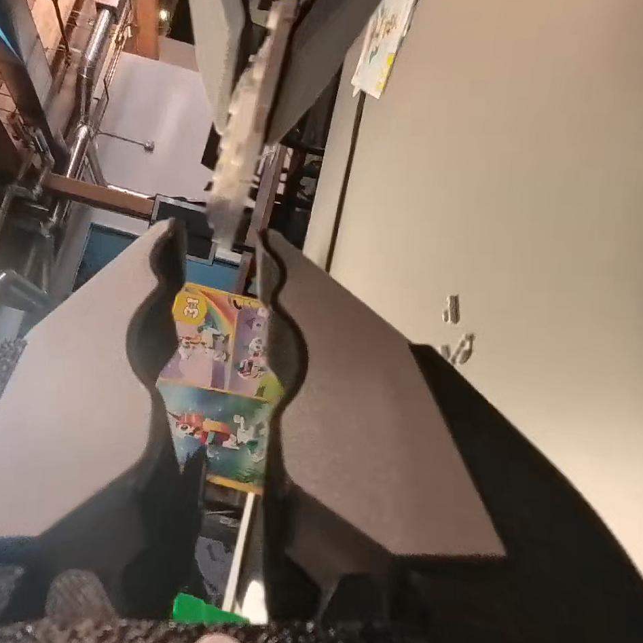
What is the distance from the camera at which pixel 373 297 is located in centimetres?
40.9

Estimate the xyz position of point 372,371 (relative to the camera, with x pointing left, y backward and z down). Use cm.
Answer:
(-0.7, -9.3, 0.8)

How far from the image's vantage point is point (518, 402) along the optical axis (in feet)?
0.718

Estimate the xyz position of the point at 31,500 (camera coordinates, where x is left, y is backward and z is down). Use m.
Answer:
(0.037, -0.064, 0.022)

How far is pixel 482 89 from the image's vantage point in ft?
1.051

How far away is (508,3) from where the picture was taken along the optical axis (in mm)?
316

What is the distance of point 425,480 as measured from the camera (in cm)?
7.7

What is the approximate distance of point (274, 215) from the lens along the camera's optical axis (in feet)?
9.386

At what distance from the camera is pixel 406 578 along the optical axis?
0.220ft

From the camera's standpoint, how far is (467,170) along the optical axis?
1.019ft

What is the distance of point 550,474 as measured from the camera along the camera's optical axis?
82 mm
